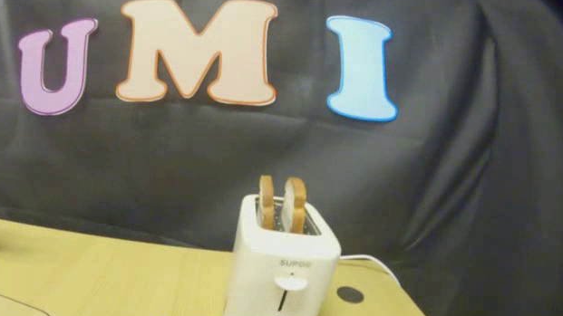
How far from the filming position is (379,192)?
616mm

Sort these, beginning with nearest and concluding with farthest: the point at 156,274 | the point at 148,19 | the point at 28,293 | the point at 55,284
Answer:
the point at 28,293
the point at 55,284
the point at 156,274
the point at 148,19

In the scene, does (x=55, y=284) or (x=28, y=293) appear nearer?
(x=28, y=293)

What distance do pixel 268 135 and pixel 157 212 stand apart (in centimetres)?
32.2

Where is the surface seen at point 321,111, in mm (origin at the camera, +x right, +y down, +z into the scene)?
(90, -113, 617)

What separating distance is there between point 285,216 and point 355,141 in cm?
31.7

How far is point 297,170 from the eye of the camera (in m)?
0.615

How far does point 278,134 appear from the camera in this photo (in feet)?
2.012

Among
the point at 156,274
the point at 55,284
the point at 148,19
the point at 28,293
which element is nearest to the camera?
the point at 28,293

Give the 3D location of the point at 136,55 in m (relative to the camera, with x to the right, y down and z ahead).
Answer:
(-0.301, -0.280, 0.561)

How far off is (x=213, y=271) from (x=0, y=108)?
73.4cm

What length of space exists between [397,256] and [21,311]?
0.757 m

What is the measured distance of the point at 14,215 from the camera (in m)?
0.529

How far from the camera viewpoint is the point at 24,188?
0.533 m

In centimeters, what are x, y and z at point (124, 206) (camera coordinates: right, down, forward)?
(-36.4, 12.4, 59.2)

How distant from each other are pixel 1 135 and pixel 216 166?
1.986 ft

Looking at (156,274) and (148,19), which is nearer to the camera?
(156,274)

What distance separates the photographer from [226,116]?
23.65 inches

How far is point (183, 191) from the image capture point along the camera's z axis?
0.606m

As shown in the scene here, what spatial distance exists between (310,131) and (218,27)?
327mm

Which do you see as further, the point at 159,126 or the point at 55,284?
the point at 159,126

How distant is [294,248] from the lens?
11.21 inches

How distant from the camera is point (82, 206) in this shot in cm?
57.4
